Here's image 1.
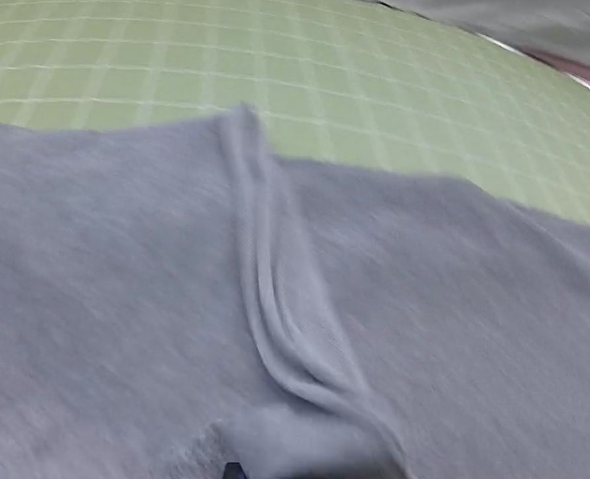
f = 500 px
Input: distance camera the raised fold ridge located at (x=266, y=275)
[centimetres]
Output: Approximately 20.8 cm.
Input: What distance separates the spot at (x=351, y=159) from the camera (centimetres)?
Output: Approximately 31.9 cm.
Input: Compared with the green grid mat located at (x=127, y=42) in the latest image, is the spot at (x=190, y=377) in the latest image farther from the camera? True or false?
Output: False.
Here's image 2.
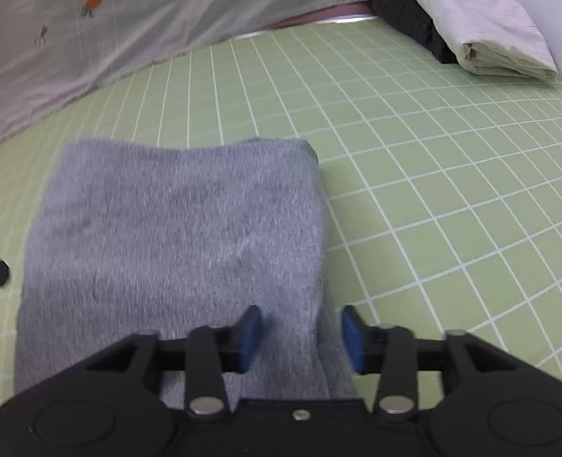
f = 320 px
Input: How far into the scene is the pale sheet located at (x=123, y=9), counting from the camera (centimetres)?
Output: Approximately 45.6 cm.
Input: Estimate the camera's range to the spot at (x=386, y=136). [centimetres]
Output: Approximately 30.7 cm.
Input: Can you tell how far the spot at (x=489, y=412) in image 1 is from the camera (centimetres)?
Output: Approximately 21.6 cm.
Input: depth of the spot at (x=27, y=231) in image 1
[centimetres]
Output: Approximately 18.7 cm.
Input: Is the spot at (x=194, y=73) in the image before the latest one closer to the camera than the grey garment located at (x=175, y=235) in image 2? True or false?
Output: False.
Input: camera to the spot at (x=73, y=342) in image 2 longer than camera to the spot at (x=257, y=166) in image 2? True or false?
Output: False.
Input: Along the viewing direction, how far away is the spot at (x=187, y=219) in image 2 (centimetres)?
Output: Approximately 21.9 cm.
